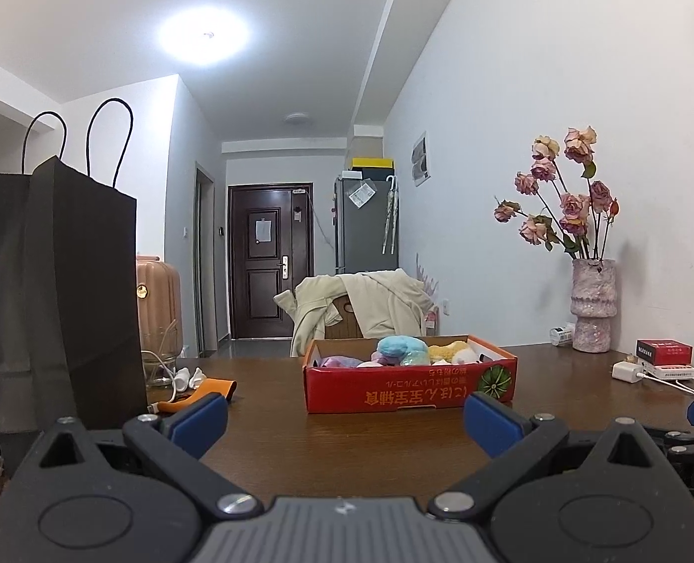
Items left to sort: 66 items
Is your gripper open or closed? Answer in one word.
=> Open
What is the distance between the camera and the cream jacket at (359, 303)? Round it. Don't use digits.
=> One hundred forty-one centimetres.
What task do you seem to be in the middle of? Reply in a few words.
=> Possibly handling items in a red box
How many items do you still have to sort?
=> 66 items
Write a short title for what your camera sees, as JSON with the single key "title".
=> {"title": "Red Box of Soft Toys on a Wooden Table"}
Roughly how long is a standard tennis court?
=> A standard tennis court is about 23.8 metres (78 feet) long.
Work out how far the cream jacket at (359, 303) is from the point at (227, 497). Round it. Don't use digits.
=> One hundred thirty-six centimetres.
